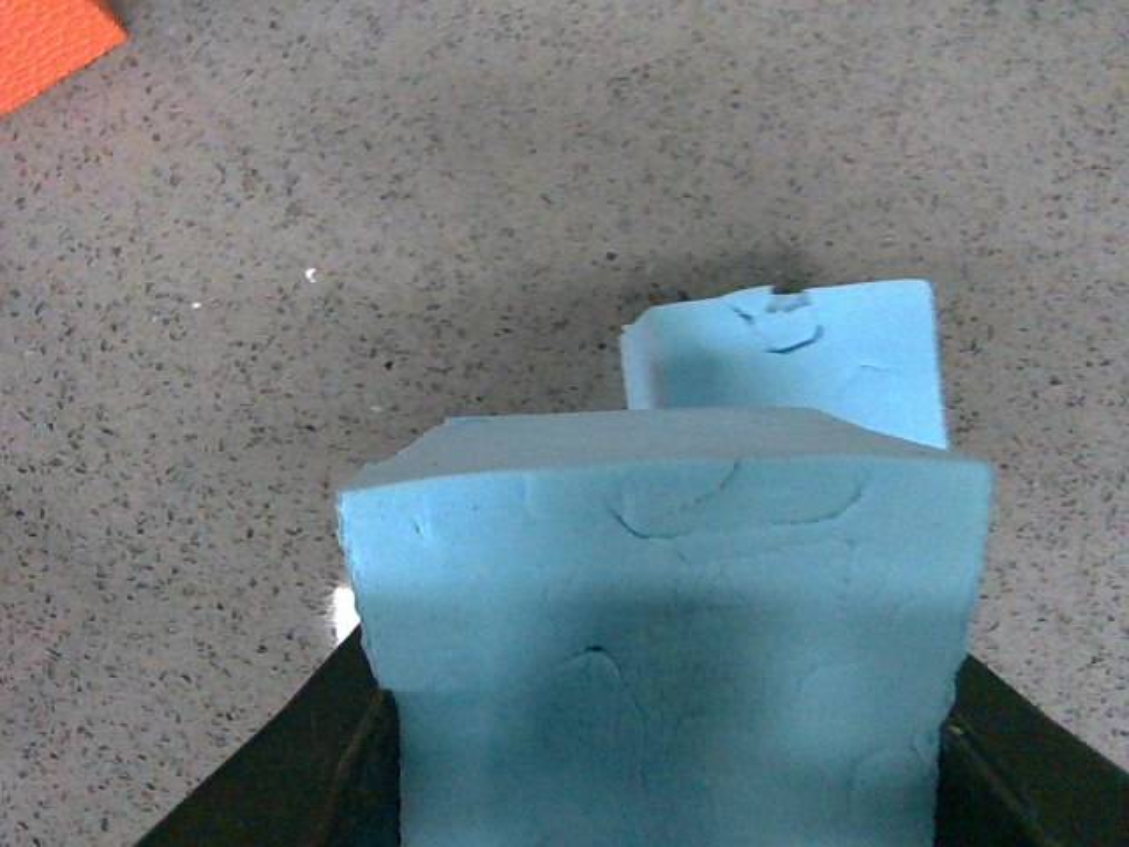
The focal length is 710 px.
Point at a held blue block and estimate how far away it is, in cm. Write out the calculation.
Position in the image: (672, 618)
Edge pixels: (364, 627), (965, 627)
Size in pixels = 965 - 364 = 601 px
Real size: about 5.9 cm
Distance from the camera = focal length * real size / size in pixels = 710 * 5.9 / 601 = 7.0 cm
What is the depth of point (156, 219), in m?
0.201
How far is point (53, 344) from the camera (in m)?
0.199
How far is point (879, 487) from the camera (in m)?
0.067
